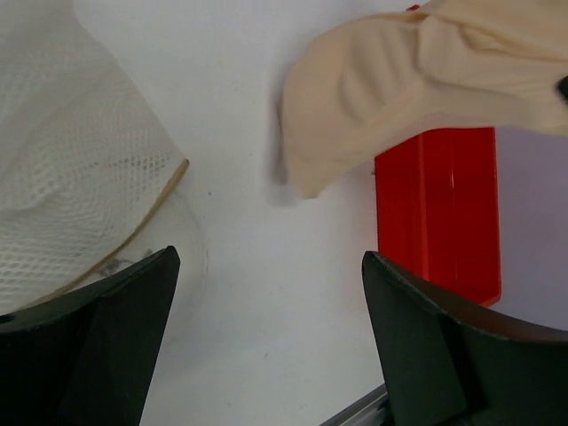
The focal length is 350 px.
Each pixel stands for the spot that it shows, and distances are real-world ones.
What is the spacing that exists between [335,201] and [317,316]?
0.473 ft

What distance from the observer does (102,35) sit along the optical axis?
268 mm

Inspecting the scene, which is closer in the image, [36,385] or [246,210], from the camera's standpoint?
[36,385]

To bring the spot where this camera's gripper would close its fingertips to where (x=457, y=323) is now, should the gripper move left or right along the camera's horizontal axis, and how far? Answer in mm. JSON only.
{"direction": "right", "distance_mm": 43}

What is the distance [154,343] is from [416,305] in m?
0.09

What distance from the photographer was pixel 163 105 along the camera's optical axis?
0.30 meters

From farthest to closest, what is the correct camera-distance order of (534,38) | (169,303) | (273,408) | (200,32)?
(273,408) → (200,32) → (534,38) → (169,303)

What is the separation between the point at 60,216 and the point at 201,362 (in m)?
0.19

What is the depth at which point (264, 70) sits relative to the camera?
0.37 meters

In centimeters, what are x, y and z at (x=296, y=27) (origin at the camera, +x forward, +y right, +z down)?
(40.7, 1.7, -22.1)

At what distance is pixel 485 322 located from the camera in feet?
0.24

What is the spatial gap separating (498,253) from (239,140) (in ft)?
1.74

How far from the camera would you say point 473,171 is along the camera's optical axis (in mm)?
639

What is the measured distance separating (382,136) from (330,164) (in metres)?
0.06

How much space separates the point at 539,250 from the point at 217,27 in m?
0.70

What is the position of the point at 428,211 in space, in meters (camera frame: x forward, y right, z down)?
(0.608, 0.255, -0.006)

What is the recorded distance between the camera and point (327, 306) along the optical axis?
43.1 centimetres

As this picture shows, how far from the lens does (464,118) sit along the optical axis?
28.3 centimetres

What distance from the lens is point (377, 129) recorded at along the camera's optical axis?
1.012 feet

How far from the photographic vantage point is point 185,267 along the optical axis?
309 millimetres

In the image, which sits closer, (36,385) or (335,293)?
(36,385)

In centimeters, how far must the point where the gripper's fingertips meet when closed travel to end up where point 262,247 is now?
21.9

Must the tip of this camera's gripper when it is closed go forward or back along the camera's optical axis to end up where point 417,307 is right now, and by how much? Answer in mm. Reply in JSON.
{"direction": "back", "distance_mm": 60}

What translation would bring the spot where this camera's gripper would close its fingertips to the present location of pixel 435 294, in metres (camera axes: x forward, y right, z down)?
(-0.055, 0.048, 0.004)

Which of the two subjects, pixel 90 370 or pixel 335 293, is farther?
pixel 335 293

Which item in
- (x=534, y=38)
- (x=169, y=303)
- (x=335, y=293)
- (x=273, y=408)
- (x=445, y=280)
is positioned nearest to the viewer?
(x=169, y=303)

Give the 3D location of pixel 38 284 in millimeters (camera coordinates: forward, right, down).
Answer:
(191, -135, 38)
